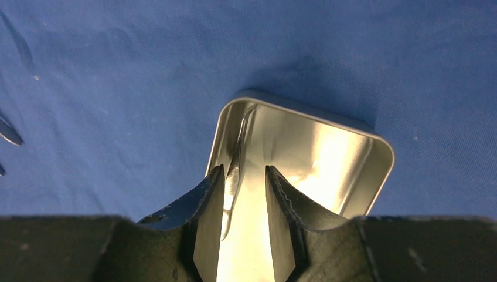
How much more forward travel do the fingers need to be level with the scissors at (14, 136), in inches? 1.2 inches.
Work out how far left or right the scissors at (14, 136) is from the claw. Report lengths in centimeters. Left 15.9 centimeters.
